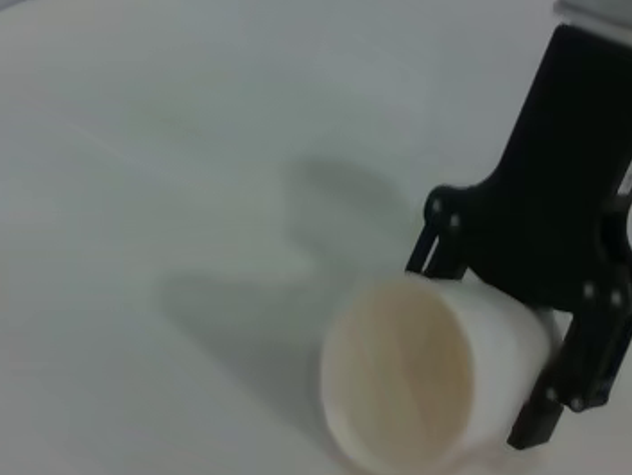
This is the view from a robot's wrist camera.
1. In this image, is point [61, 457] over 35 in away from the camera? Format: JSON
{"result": false}
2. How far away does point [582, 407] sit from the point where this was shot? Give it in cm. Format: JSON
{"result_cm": 40.2}
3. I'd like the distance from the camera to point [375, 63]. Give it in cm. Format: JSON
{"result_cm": 71.8}
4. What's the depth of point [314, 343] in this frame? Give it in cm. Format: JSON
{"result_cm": 46.3}
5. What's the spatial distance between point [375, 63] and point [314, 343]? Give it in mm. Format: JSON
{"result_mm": 302}
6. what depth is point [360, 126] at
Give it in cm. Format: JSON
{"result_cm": 64.1}
